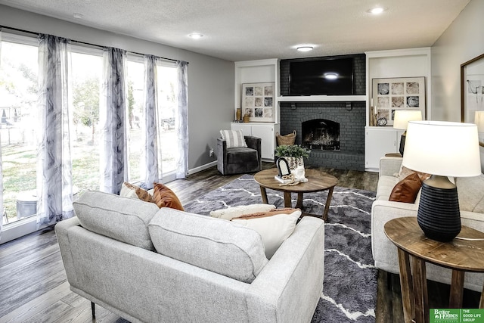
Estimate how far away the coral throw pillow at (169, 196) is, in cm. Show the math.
Endpoints: (153, 201), (180, 201)
True span ~ 17.5 cm
Apparent span = 180 - 153 = 27 px
Focal length ~ 310 px
Depth = focal length * true span / apparent span = 310 * 17.5 / 27 = 200.9 cm
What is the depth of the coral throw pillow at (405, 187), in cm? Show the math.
Endpoints: (414, 172), (402, 202)
True span ~ 25.3 cm
Apparent span = sqrt((414 - 402)**2 + (202 - 172)**2) = 32 px
Depth = focal length * true span / apparent span = 310 * 25.3 / 32 = 245.1 cm
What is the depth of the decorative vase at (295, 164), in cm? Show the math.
Endpoints: (284, 158), (303, 158)
True span ~ 23.1 cm
Apparent span = 303 - 284 = 19 px
Depth = focal length * true span / apparent span = 310 * 23.1 / 19 = 376.9 cm
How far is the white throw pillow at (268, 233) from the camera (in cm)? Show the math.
Endpoints: (263, 246), (301, 212)
True span ~ 26.3 cm
Apparent span = sqrt((301 - 263)**2 + (246 - 212)**2) = 51 px
Depth = focal length * true span / apparent span = 310 * 26.3 / 51 = 159.9 cm
